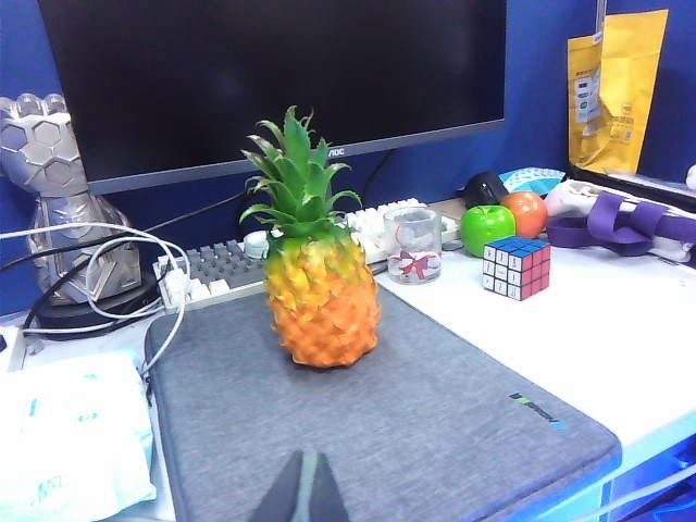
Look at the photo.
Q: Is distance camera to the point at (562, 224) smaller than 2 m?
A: Yes.
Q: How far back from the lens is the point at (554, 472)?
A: 0.303 m.
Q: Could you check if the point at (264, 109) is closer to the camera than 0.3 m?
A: No.
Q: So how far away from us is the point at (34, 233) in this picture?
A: 0.590 m.
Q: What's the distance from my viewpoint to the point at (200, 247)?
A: 0.778 m.
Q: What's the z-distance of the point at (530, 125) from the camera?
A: 1.013 m.
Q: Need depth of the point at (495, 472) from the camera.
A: 0.307 m.
